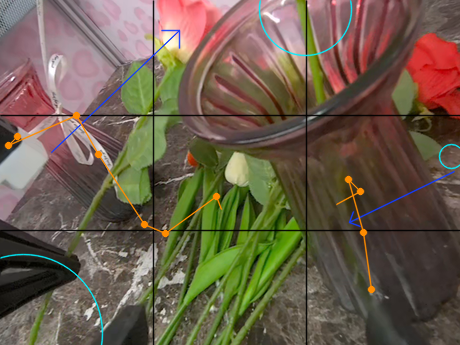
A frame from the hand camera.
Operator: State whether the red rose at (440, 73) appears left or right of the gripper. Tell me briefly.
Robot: Right.
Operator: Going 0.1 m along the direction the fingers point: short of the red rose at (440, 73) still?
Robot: Yep
